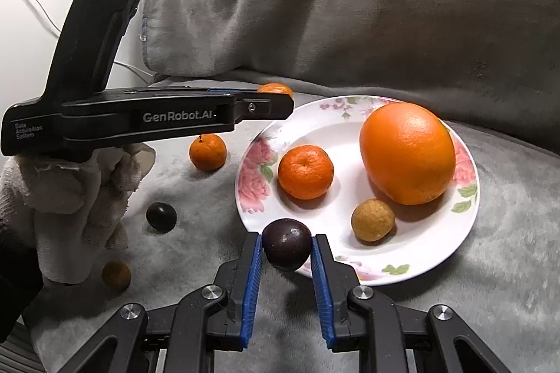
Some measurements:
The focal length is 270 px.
Input: Laying a cloth over one half of the frame, left or right, which half leaves the small yellow-brown fruit at (373, 217) covered?
Output: right
Input: In this photo, which edge of the small yellow-brown fruit at (373, 217) faces toward the smaller mandarin at (207, 151): left or right?
Output: left
